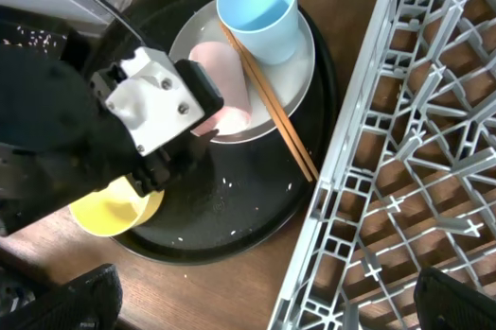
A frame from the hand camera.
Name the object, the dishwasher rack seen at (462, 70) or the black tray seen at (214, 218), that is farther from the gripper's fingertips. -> dishwasher rack
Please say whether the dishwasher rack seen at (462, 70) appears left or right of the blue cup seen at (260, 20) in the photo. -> right
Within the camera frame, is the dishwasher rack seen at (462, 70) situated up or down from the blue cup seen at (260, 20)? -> down
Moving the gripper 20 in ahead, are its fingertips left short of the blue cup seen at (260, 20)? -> No
